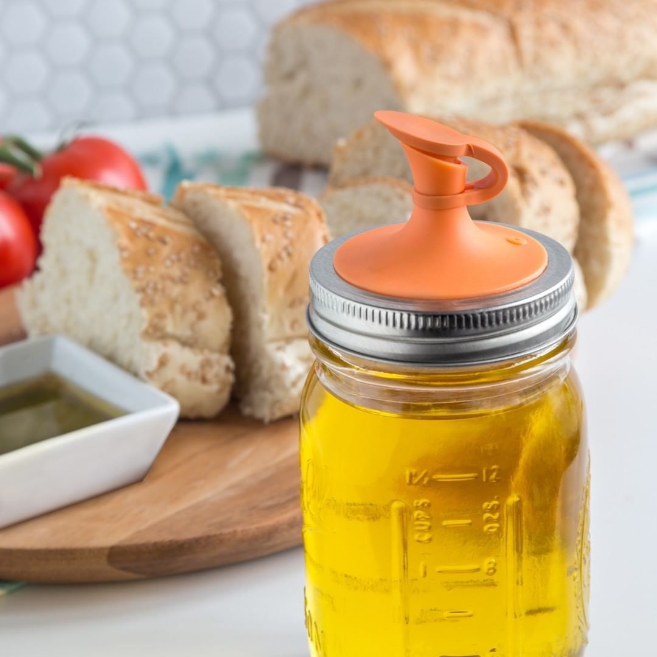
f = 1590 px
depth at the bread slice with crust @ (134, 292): 21.2 inches
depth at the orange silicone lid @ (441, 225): 15.9 inches
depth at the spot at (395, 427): 16.0 inches
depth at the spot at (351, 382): 16.3 inches
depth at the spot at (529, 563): 16.4 inches
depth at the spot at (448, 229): 15.9 inches
